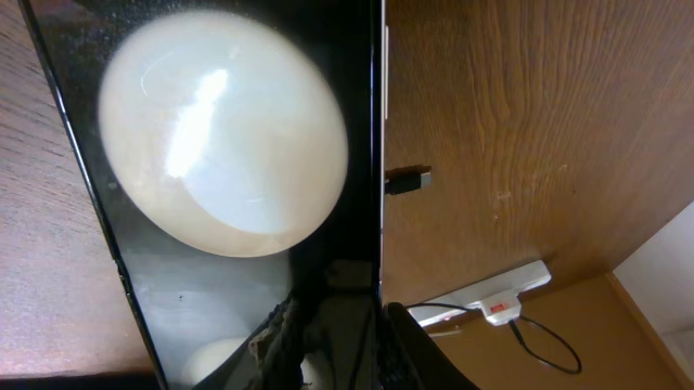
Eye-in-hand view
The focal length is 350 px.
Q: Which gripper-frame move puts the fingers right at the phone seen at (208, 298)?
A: Left: 3.6 centimetres, then up: 0.7 centimetres, then forward: 0.0 centimetres.
